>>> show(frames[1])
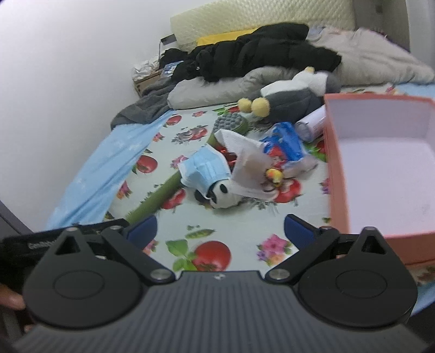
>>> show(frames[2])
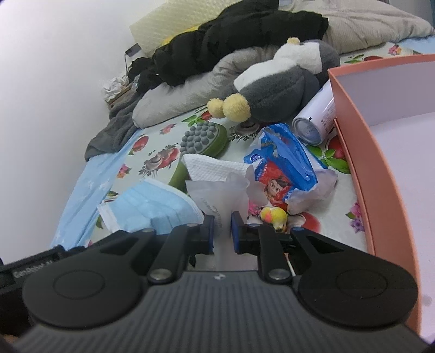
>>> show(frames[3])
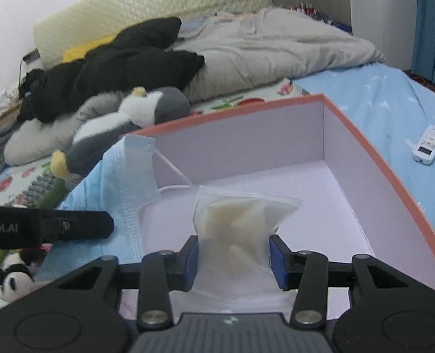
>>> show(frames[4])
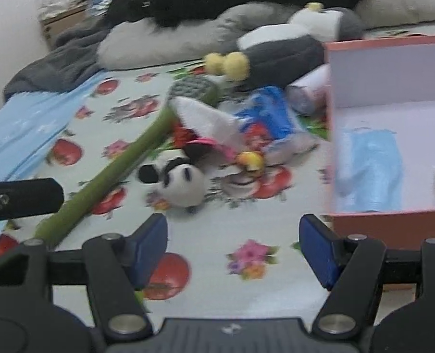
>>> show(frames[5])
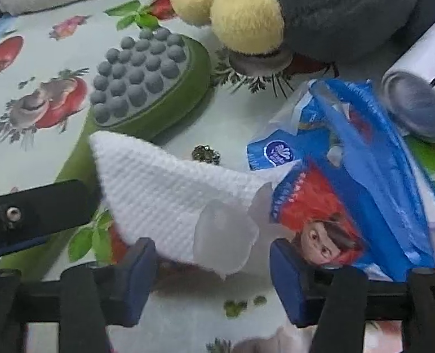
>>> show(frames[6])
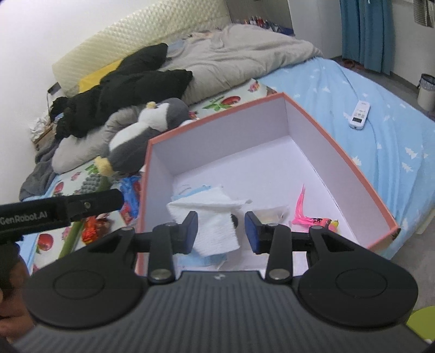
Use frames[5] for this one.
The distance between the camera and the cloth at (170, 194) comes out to 0.220 m.
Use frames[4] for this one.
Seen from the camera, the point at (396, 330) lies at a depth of 0.058 m.
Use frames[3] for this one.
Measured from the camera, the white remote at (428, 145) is 0.360 m away.
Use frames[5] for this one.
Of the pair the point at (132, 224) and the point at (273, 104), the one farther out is the point at (273, 104).
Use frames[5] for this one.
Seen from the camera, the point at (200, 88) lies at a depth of 0.328 m.
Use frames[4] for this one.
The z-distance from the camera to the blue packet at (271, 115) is 0.513 m.
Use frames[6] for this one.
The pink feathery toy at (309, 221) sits 0.297 m from the camera.
